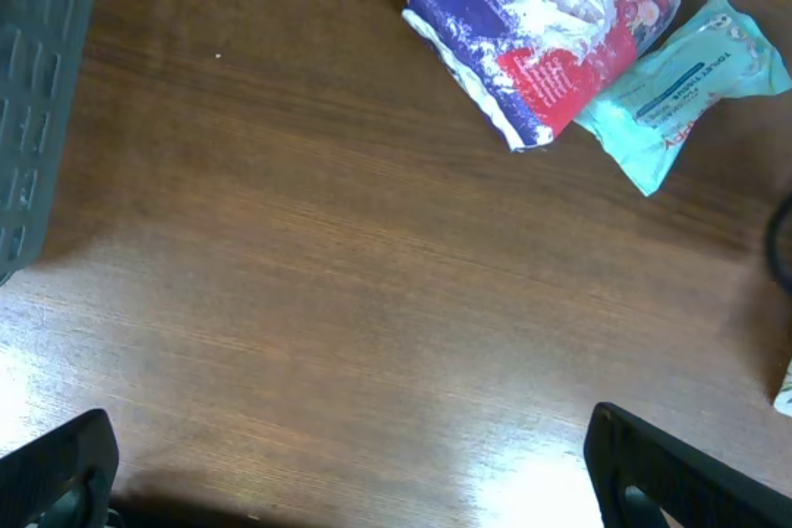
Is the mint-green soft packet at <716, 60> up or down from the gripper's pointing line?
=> Shift up.
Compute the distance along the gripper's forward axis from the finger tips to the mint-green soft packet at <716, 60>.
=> 26.2 cm from the fingertips.
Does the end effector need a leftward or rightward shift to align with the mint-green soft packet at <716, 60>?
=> That's right.
